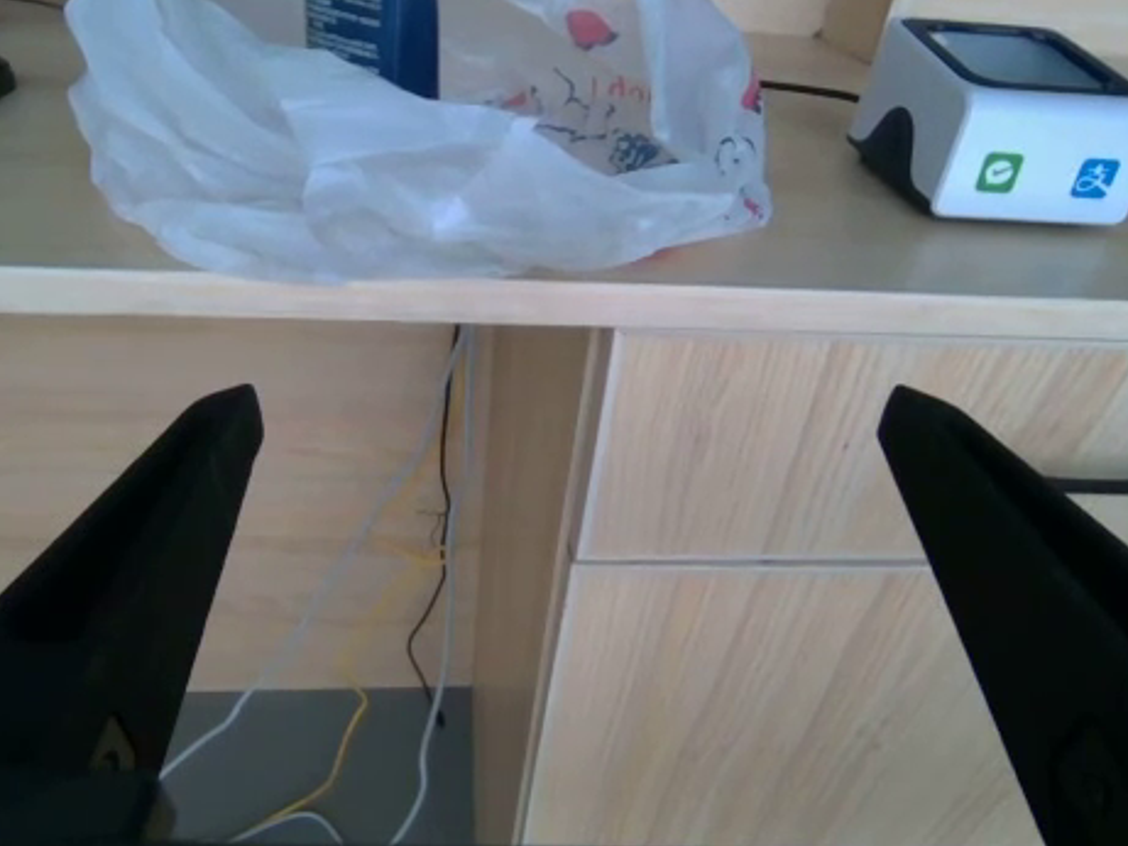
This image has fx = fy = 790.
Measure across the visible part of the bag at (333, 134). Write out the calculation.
Actual span ≈ 28.9 cm
Opposite edges: (84, 134), (762, 134)
Span in pixels = 762 − 84 = 678 px
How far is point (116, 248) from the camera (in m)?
0.294
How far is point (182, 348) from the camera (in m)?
0.819
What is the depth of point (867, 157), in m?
0.408
